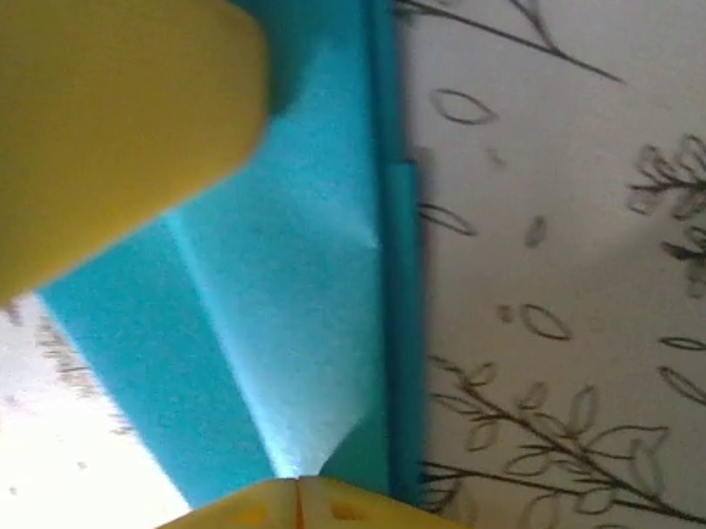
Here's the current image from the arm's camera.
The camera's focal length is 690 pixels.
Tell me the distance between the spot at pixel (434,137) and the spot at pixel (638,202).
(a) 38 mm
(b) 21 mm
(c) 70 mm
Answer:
(b)
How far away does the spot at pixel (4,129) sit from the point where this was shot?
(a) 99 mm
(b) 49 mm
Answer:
(b)
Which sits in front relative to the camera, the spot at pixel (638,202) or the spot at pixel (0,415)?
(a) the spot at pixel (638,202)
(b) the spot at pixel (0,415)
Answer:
(a)
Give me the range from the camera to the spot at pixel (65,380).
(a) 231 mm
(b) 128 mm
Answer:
(b)
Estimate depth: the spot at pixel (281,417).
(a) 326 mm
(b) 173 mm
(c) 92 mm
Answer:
(c)
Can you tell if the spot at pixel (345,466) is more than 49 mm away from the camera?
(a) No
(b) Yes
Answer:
(b)
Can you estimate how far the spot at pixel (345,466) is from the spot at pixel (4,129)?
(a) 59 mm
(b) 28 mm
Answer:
(a)
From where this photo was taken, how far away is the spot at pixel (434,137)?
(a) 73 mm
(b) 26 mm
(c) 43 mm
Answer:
(a)
